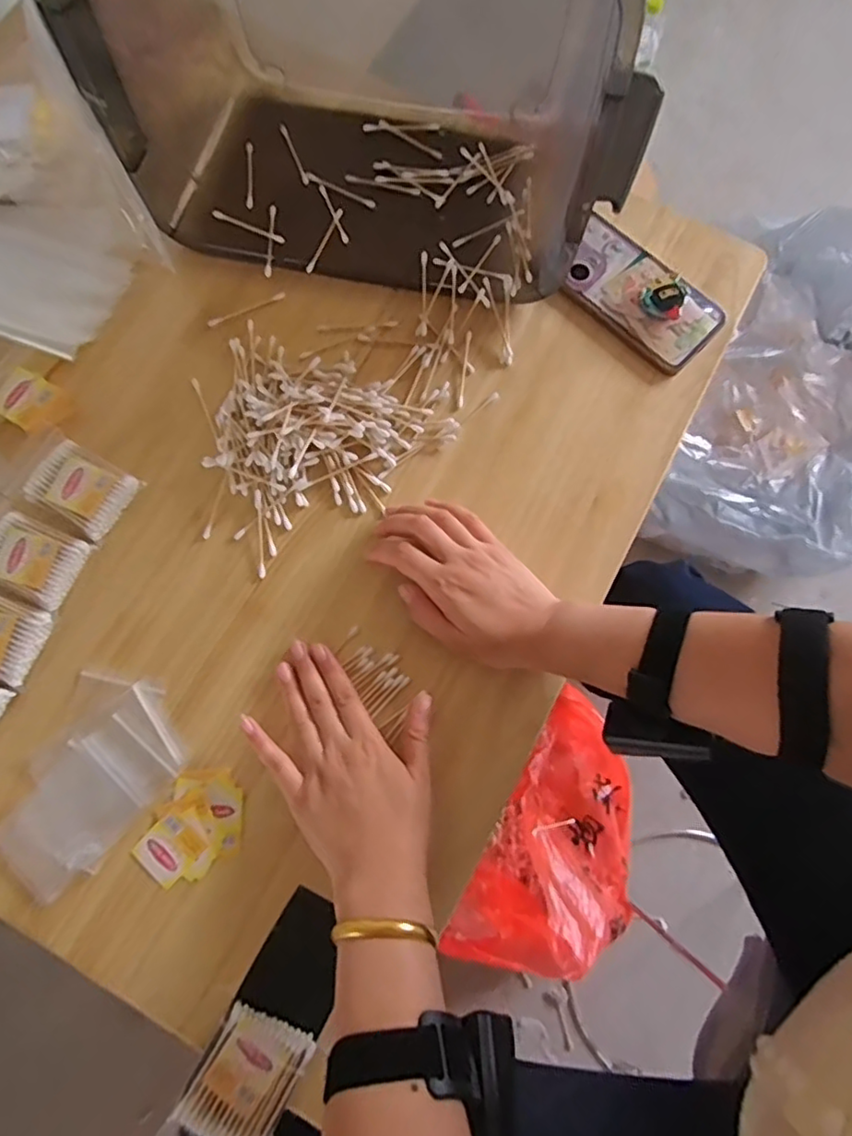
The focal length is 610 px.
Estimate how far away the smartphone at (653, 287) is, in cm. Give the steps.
Opposite edges: (580, 242), (707, 343)
Physical size across the view ≈ 14.2 cm
Size in pixels = √((707 − 580)² + (343 − 242)²) = 162 px
Distance from the camera = focal length × physical size / size in pixels = 610 × 14.2 / 162 = 53.5 cm
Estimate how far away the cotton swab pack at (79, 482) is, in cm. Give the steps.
Opposite edges: (0, 461), (118, 520)
Physical size across the view ≈ 10.5 cm
Size in pixels = √((118 − 0)² + (520 − 461)²) = 132 px
Distance from the camera = focal length × physical size / size in pixels = 610 × 10.5 / 132 = 48.5 cm
